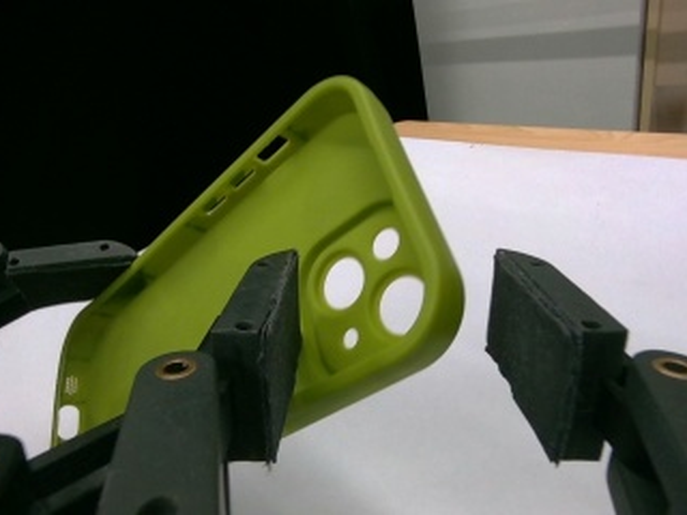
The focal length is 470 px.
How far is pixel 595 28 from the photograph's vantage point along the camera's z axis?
1.236 meters

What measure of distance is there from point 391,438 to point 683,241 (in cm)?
21.4

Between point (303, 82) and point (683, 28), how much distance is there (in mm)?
1024

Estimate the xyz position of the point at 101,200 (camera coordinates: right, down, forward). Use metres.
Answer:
(-0.595, -0.140, 1.160)

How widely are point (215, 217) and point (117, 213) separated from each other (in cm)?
117.5

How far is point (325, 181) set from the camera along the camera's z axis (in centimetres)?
11.9

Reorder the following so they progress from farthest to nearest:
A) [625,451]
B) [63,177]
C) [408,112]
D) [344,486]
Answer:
1. [408,112]
2. [63,177]
3. [344,486]
4. [625,451]

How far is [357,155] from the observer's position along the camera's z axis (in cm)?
11.3

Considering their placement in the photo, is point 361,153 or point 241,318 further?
point 361,153

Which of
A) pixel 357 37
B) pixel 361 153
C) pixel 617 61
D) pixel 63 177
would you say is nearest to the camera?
pixel 361 153

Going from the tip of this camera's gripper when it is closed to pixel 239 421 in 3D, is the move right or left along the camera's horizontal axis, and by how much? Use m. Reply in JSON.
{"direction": "left", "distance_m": 0.027}

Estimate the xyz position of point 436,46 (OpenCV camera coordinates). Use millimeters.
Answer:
(324, -734, 1603)

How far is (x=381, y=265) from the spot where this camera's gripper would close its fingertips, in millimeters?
15

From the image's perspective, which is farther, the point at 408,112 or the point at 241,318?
the point at 408,112

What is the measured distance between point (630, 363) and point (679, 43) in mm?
1461

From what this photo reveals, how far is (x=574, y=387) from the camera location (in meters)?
0.070

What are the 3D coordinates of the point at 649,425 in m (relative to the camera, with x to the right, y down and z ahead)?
(0.039, 0.021, 0.058)

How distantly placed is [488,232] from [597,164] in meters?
0.128

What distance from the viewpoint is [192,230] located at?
6.02 inches

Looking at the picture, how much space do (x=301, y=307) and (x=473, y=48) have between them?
1.625m

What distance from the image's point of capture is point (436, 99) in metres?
1.725

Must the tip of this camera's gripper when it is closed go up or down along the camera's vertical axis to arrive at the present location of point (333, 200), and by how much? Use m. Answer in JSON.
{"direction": "up", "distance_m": 0.020}

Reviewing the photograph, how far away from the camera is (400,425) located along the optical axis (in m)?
0.222

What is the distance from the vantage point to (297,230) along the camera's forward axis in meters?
0.122

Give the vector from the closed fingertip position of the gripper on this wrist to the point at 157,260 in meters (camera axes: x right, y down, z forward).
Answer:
(-0.075, -0.005, 0.049)

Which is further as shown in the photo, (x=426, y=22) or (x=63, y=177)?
(x=426, y=22)

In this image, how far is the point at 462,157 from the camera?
1.498 feet
